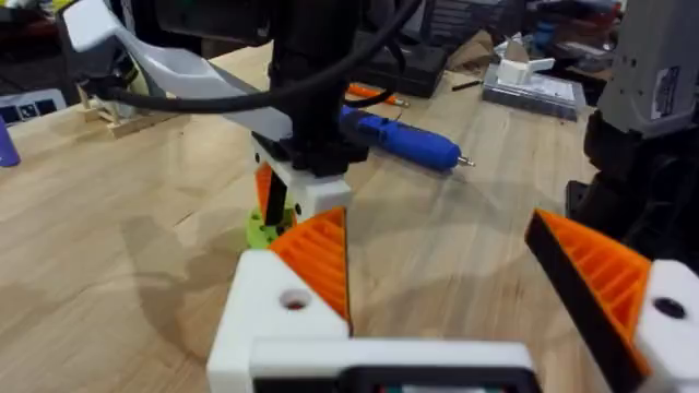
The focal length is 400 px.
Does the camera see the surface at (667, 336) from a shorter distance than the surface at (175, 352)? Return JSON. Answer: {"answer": true}
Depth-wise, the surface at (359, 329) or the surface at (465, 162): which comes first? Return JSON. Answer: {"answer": "surface at (359, 329)"}
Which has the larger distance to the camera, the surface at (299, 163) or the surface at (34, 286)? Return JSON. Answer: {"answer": "surface at (34, 286)"}
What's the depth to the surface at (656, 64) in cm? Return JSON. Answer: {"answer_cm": 31.2}
